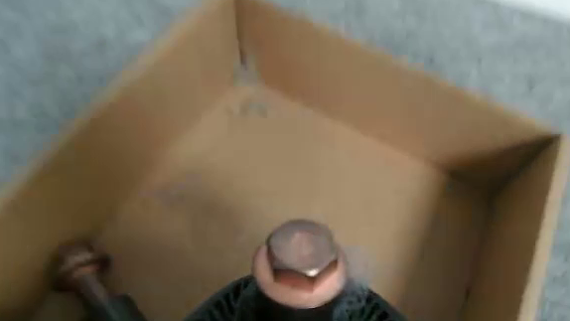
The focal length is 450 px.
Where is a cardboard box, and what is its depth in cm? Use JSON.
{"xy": [256, 118], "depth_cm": 21.5}
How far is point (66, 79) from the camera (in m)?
0.215
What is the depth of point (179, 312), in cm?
16.7
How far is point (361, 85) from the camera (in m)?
0.195
